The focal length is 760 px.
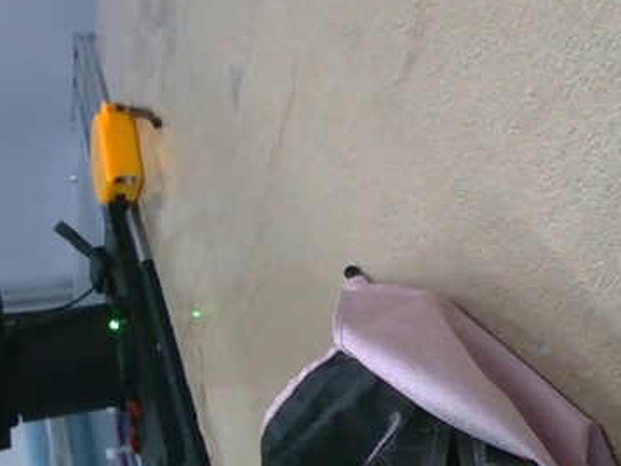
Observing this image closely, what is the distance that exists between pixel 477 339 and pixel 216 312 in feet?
0.704

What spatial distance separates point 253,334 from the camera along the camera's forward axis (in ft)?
0.973

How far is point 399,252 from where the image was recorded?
18.0cm

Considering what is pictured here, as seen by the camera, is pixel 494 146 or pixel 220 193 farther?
pixel 220 193

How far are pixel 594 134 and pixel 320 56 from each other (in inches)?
4.52

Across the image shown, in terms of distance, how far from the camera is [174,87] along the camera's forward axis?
38.9cm

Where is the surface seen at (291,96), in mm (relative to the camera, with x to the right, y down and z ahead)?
(-5, -42, 238)

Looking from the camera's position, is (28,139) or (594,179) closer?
(594,179)

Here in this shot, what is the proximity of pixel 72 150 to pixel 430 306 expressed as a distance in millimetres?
637

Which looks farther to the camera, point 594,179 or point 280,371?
point 280,371

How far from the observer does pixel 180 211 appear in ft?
1.306

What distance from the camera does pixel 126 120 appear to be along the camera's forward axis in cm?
49.0

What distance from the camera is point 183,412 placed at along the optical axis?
41.3cm

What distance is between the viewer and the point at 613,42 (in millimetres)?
108

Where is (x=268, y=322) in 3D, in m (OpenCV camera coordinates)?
(-0.014, 0.032, 0.277)

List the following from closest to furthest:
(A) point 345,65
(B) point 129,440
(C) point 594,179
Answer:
(C) point 594,179 < (A) point 345,65 < (B) point 129,440

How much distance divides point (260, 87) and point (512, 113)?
0.477 feet

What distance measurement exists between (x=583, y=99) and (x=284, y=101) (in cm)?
14.0

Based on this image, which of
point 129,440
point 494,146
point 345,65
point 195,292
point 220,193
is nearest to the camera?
point 494,146

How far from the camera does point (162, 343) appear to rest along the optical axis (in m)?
0.444

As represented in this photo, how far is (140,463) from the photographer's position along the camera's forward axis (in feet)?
1.591

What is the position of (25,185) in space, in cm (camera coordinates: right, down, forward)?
(-25.2, -4.4, 74.7)

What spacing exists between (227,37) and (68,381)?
0.809 ft
